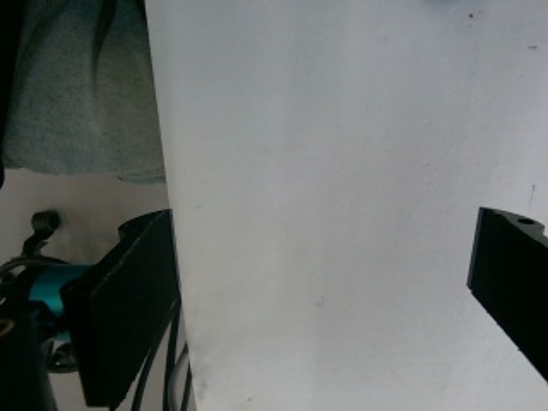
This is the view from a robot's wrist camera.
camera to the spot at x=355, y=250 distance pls approximately 24.9 cm
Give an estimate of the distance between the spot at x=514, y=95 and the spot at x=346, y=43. approximately 10.5 cm
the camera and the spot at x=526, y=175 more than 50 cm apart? no
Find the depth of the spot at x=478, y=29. approximately 20.8 cm
